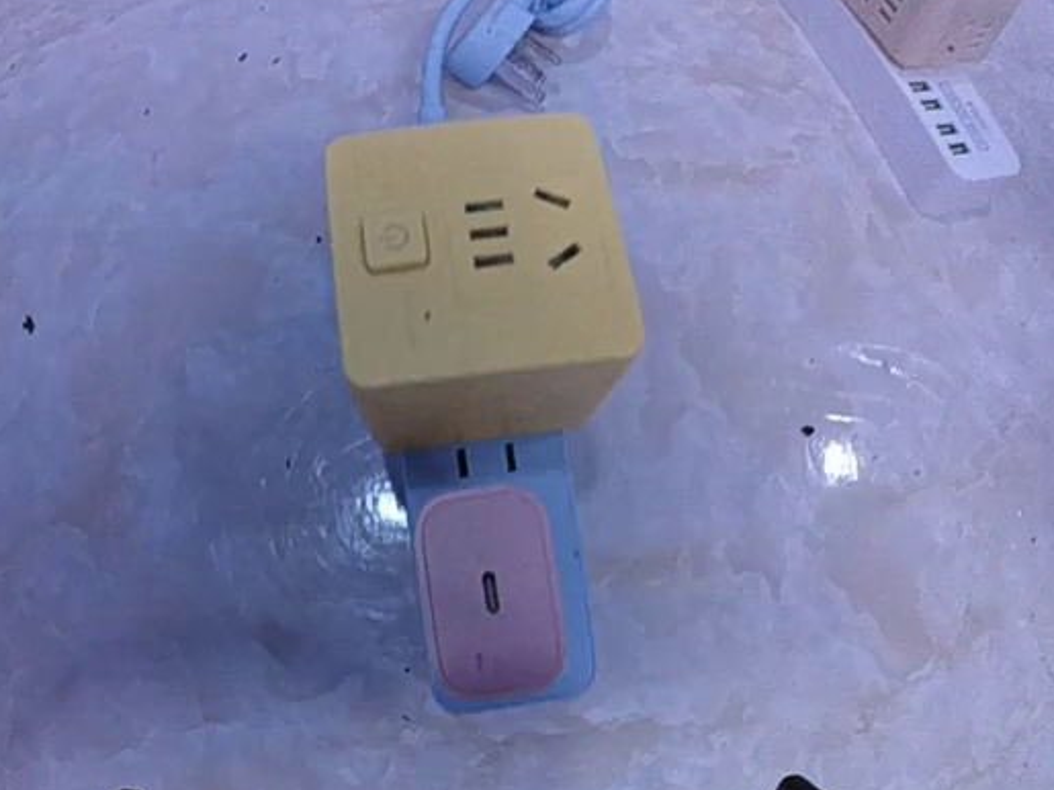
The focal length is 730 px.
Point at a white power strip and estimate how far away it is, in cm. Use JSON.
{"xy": [942, 140], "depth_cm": 21.5}
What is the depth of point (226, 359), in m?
0.22
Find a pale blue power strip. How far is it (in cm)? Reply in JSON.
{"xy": [428, 471], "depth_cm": 19.0}
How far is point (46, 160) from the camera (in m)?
0.24
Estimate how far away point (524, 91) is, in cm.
24.6
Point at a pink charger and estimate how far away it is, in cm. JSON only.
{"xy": [492, 584], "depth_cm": 14.2}
